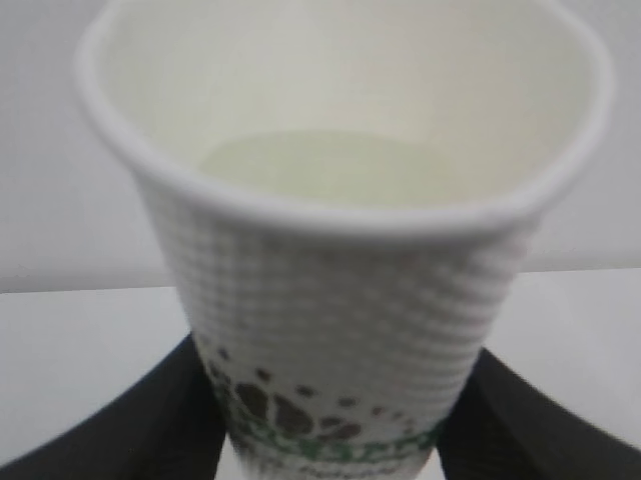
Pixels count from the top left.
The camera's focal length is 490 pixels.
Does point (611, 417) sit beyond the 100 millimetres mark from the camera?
Yep

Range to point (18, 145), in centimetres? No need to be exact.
Approx. 32 centimetres

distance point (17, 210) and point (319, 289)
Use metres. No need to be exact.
Approx. 0.36 metres

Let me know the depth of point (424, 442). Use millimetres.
Approx. 95 millimetres

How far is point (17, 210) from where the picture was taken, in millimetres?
Approx. 353 millimetres

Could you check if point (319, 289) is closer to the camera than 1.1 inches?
Nope

